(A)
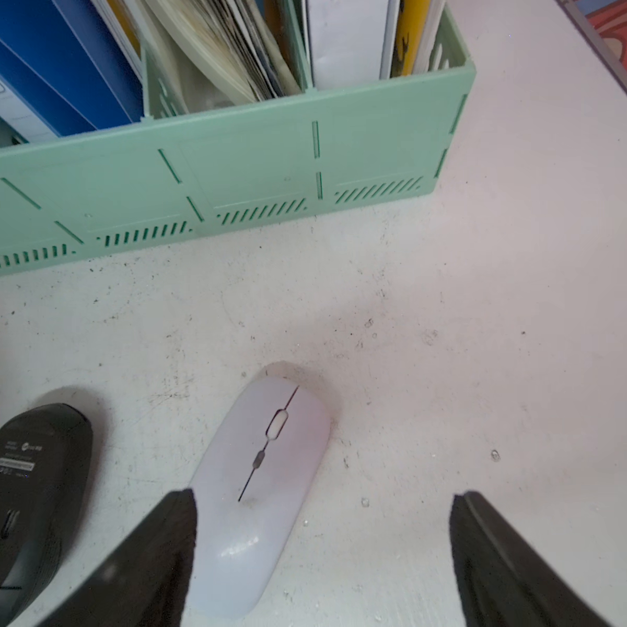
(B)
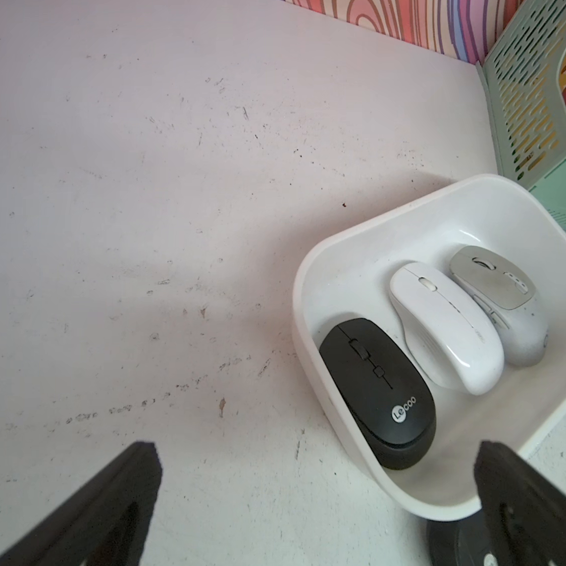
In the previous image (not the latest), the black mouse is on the left.
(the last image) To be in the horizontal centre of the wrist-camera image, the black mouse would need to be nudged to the left.
